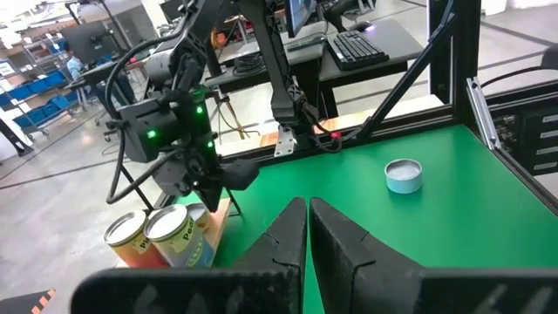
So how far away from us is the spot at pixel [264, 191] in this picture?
Around 641 mm
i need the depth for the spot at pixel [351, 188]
Around 564 mm
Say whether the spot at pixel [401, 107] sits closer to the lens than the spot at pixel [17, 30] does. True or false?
True
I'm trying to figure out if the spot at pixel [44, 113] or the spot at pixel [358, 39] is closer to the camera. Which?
The spot at pixel [358, 39]
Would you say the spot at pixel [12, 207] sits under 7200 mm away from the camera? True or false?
True
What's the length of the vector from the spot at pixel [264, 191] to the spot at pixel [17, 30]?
Around 5981 mm
